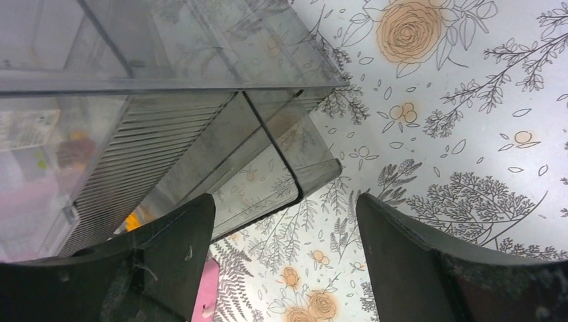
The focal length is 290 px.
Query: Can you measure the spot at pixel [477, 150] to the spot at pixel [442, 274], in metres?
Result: 0.142m
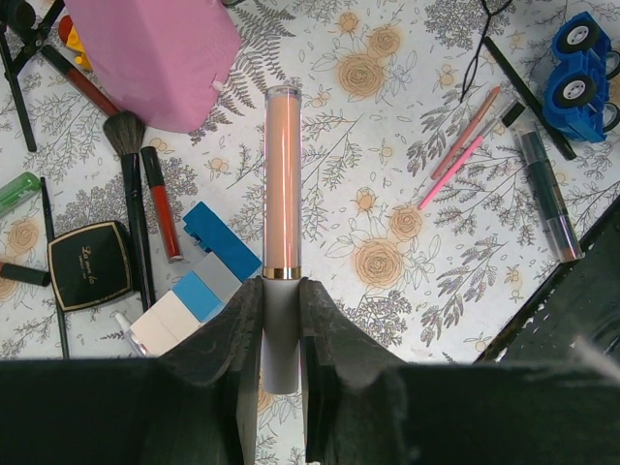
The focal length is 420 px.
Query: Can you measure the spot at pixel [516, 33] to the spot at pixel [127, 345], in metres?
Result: 0.442m
